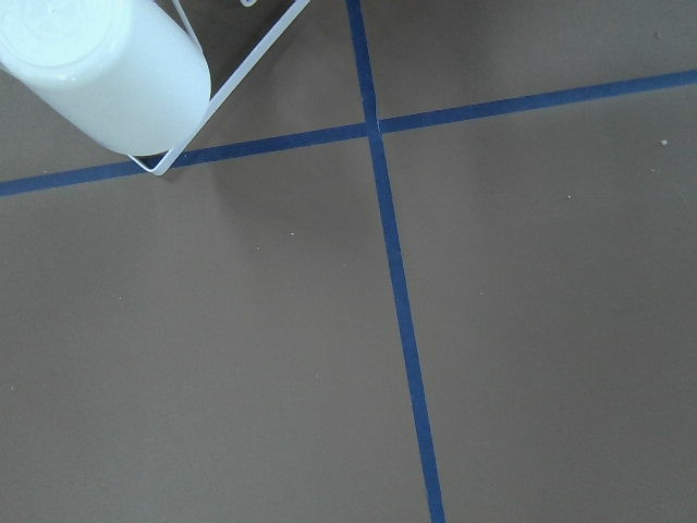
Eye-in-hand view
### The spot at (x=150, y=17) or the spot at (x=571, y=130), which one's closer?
The spot at (x=150, y=17), by the look of it.

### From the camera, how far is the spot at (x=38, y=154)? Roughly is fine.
Roughly 0.35 metres.

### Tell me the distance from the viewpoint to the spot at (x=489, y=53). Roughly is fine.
Close to 0.35 metres.

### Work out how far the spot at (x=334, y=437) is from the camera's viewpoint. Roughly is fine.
Roughly 0.35 metres.

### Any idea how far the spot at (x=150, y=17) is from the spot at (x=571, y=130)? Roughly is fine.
Somewhere around 0.27 metres.

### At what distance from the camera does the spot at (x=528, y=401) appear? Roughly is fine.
0.35 metres from the camera.

